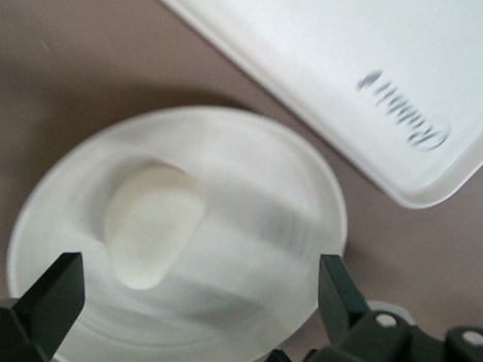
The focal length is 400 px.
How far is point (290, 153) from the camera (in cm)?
23.1
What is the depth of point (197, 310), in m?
0.27
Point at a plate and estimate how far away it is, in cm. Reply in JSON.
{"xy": [237, 292], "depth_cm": 27.2}
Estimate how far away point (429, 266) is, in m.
0.31
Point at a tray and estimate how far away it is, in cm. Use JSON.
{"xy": [386, 1], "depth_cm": 21.9}
